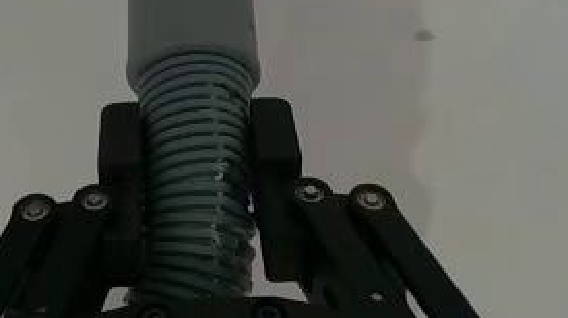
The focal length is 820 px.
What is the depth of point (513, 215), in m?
0.207
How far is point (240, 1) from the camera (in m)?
0.173
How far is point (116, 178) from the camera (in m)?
0.156
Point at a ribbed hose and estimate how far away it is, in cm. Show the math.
Pixel: (195, 93)
Edge pixels: (146, 175), (247, 176)
Size in the image = sqrt((247 - 146)^2 + (176 - 175)^2) = 101 px
True size: about 2.0 cm
Depth = focal length * true size / size in the image = 820 * 2.0 / 101 = 16.2 cm
